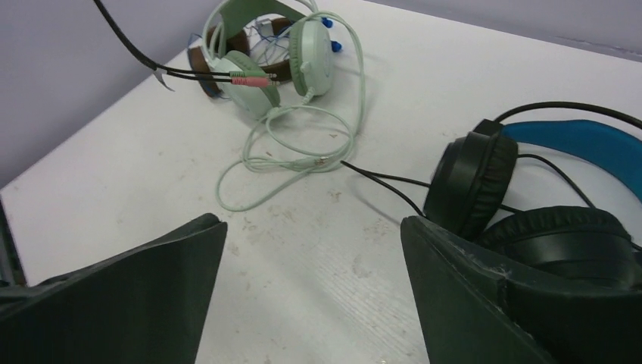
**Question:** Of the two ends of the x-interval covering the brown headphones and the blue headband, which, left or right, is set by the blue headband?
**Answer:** right

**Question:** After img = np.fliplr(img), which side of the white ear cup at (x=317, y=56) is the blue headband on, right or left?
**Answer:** left

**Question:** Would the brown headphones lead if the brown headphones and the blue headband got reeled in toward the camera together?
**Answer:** no

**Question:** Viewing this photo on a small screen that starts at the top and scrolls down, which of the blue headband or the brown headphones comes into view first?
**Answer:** the brown headphones

